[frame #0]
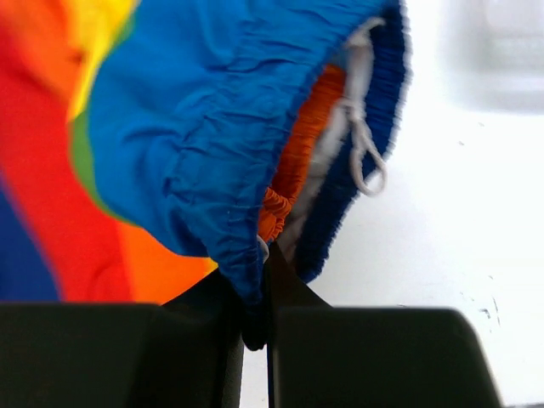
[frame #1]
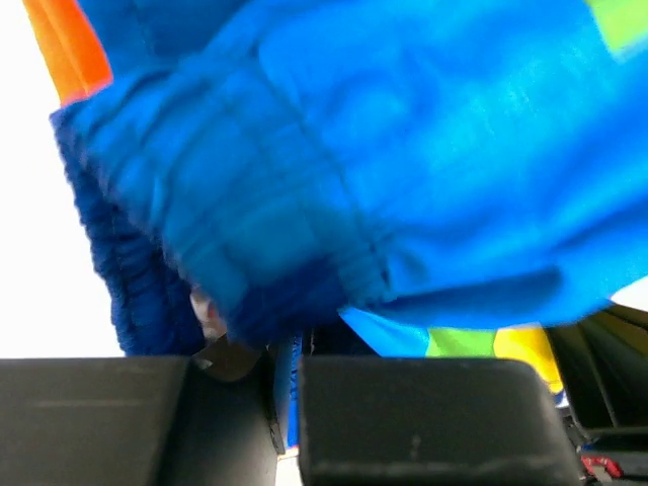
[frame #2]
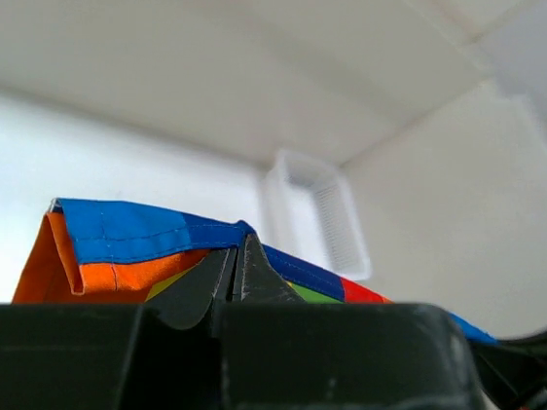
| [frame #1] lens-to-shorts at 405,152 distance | 4 inches |
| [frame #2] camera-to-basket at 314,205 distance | 45 inches |
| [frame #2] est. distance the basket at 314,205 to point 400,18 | 23 inches |
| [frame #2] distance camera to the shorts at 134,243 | 5 inches |
